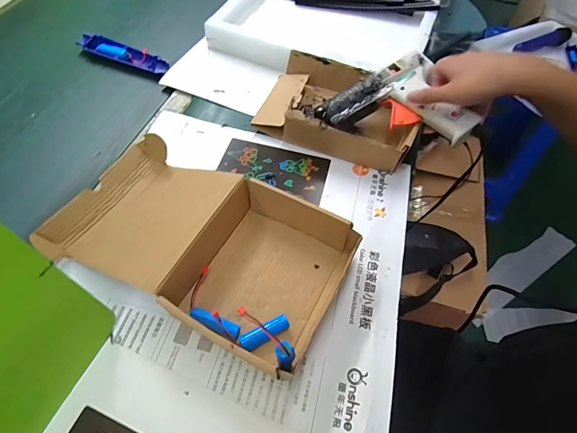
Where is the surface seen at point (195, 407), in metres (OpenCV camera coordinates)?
(-0.084, 0.171, 0.319)

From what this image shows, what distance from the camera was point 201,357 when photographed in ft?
1.124

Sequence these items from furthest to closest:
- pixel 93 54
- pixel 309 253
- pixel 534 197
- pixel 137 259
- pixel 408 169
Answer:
pixel 534 197
pixel 93 54
pixel 408 169
pixel 309 253
pixel 137 259

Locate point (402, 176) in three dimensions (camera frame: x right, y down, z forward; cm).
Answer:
(15.3, -5.5, 47.8)

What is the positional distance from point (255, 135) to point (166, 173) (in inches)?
5.43

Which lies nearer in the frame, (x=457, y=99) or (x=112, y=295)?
(x=112, y=295)

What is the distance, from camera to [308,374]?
1.111ft

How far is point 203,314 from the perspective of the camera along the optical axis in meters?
0.349

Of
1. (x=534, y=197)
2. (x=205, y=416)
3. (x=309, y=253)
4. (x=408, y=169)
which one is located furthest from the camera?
(x=534, y=197)

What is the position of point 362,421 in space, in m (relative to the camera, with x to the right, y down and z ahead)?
(0.066, 0.182, 0.316)

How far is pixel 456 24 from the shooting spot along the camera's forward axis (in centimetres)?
127.6

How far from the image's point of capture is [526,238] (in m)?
1.267

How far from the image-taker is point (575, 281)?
1.167 metres

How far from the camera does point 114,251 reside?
37.2cm

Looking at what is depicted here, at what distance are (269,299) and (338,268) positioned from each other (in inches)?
3.29

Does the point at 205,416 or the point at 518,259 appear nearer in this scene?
the point at 205,416

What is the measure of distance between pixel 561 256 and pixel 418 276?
731mm

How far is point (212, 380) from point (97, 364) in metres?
0.109

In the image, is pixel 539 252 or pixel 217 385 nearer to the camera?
pixel 217 385

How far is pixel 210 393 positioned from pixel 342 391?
0.400 ft

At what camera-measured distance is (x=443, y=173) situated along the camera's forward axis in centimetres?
98.3

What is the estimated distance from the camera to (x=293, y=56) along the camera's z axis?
21.44 inches

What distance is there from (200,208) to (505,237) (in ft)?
4.149
